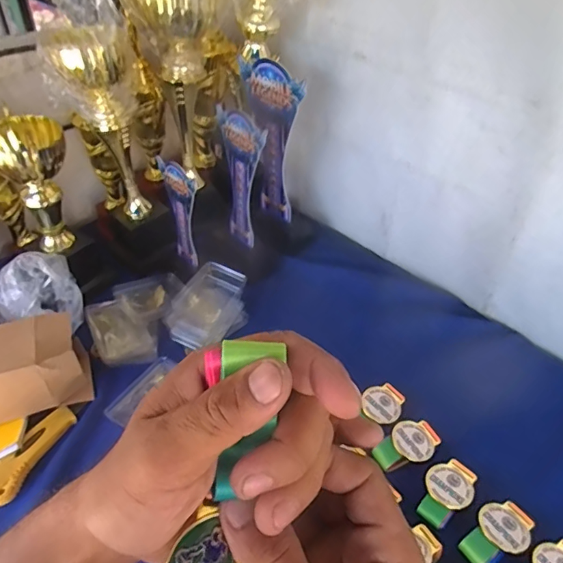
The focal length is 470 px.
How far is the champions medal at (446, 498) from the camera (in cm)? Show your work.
Edges: (465, 467), (423, 519)
Actual size ≈ 7.2 cm
Apparent size = √((465 - 423)² + (519 - 467)²) = 67 px
Distance = focal length · actual size / apparent size = 470 · 7.2 / 67 = 50.5 cm
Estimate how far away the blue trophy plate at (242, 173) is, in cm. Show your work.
Edges: (234, 109), (252, 248)
Actual size ≈ 21.2 cm
Apparent size = √((252 - 234)² + (248 - 109)²) = 140 px
Distance = focal length · actual size / apparent size = 470 · 21.2 / 140 = 71.2 cm
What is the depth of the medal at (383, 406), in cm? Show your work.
Edges: (361, 400), (405, 400)
Actual size ≈ 5.4 cm
Apparent size = 405 - 361 = 44 px
Distance = focal length · actual size / apparent size = 470 · 5.4 / 44 = 57.7 cm
